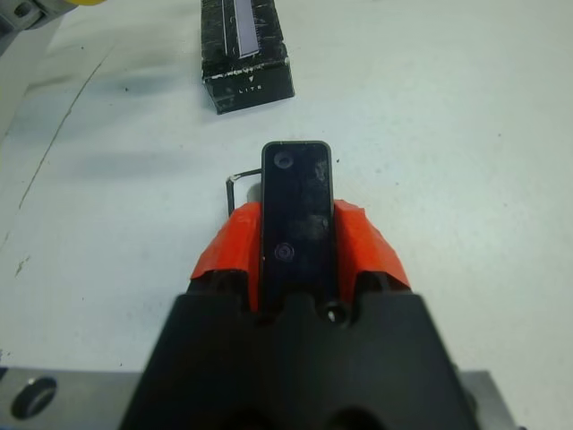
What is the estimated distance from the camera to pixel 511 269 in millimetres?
115

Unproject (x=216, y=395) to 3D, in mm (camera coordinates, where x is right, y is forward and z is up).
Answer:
(-13, 43, -27)

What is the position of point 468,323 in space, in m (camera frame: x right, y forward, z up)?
(0.072, 0.110, -0.038)

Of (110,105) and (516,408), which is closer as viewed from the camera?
(516,408)

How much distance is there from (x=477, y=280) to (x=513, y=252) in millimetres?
22

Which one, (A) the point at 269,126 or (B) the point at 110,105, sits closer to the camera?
(A) the point at 269,126

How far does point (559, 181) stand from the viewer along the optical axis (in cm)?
12.6

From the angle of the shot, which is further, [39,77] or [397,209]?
[39,77]

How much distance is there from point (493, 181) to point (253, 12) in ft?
0.59

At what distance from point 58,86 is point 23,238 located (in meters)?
0.15

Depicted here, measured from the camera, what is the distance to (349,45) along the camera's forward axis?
18.6cm

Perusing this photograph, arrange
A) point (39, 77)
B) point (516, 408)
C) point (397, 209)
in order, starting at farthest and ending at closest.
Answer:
point (39, 77) > point (397, 209) > point (516, 408)

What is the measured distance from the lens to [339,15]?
200 mm

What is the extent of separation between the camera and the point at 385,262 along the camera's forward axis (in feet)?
0.26

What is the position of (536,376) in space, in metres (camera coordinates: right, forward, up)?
(0.092, 0.099, -0.055)

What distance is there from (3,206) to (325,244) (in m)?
0.23

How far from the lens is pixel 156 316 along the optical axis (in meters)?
0.13

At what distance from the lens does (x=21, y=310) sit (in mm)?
146

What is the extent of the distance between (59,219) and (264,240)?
0.15 meters

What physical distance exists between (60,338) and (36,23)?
0.653 feet

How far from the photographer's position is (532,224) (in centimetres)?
12.1

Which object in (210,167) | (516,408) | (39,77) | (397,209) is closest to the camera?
(516,408)

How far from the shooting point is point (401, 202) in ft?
0.44
